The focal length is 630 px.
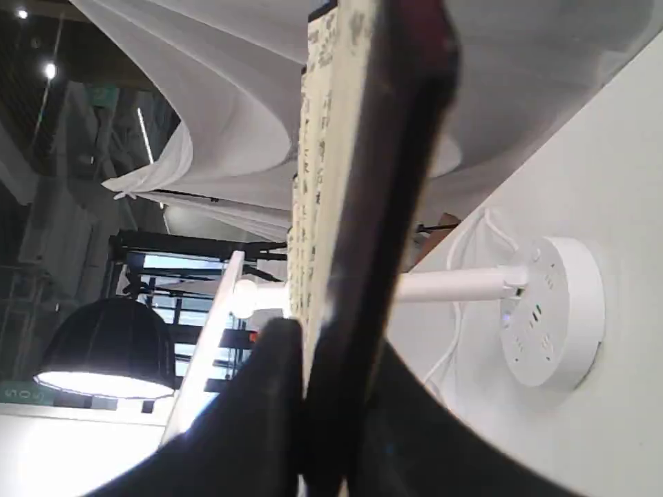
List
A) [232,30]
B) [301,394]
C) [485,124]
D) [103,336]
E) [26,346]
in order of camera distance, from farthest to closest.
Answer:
[26,346] > [103,336] > [485,124] > [232,30] > [301,394]

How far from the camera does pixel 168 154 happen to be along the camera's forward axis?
2.348 meters

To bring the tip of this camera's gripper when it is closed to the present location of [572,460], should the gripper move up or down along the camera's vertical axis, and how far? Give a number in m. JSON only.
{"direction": "down", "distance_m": 0.161}

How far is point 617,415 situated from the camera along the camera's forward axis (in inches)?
20.02

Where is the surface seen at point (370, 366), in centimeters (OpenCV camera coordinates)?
(0.5, 1.5, 8.3)

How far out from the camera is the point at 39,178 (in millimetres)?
4901

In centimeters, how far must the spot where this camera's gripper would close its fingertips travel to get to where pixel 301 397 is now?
3.1

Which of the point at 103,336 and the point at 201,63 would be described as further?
the point at 103,336

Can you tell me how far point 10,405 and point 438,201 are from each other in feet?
9.311

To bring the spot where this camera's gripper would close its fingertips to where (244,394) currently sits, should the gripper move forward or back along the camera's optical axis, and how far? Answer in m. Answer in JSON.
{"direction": "back", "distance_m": 0.035}

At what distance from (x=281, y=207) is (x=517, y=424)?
201.0 centimetres

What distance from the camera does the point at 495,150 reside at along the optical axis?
2112 millimetres

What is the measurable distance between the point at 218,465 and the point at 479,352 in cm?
76.0

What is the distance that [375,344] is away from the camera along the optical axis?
80 mm

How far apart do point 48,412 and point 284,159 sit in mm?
2431

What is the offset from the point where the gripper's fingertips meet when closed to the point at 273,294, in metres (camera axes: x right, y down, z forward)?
(-0.046, 0.016, 0.404)

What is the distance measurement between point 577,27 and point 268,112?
93.2 centimetres

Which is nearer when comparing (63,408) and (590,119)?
(590,119)

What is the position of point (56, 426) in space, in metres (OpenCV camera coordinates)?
(-1.585, 1.024, 3.691)

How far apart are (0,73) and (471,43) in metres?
3.615

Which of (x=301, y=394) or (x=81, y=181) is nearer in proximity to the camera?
(x=301, y=394)

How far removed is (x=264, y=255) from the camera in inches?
98.62

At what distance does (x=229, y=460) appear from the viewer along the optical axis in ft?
0.229

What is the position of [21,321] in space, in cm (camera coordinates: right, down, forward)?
(-240.0, 56.2, 491.5)

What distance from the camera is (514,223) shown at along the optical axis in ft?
2.382

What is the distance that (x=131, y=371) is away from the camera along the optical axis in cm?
337.5

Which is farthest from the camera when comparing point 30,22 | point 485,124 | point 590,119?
point 30,22
